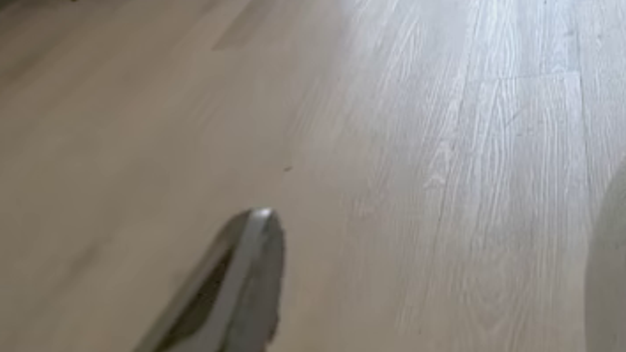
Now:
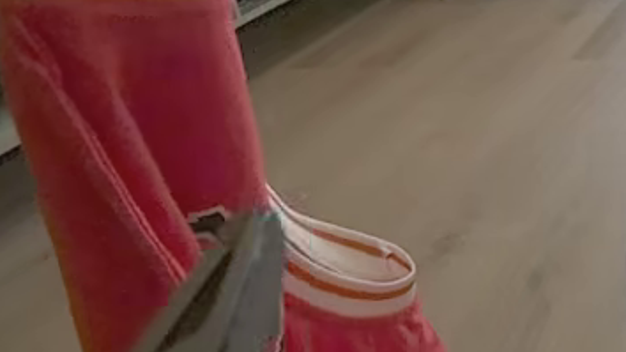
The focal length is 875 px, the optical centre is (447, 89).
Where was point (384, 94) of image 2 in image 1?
[10, 114]
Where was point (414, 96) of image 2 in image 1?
[46, 111]
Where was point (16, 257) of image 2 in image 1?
out of view
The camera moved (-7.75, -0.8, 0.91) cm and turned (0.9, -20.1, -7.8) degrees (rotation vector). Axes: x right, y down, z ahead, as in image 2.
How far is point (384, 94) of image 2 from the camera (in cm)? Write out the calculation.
In image 1: (10, 114)
Lens distortion: small
With the camera's turn undone = (10, 114) rotated by (-0.9, 20.1, 7.8) degrees = (347, 91)
Shift in x = 347 - 384 = -37 px
Pixels from centre = 347 - 447 = -100 px
Depth = (focal length * move right - pixels from centre * move ahead) / shift = (875 * (-7.75) - (-100) * 0.91) / (-37) = (-6781.25 - (-91)) / (-37) = -6690.25 / (-37) = 180.8 cm
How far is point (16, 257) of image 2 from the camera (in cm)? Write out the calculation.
In image 1: out of view, so can't triangulate
Depth ~ 142.9 cm
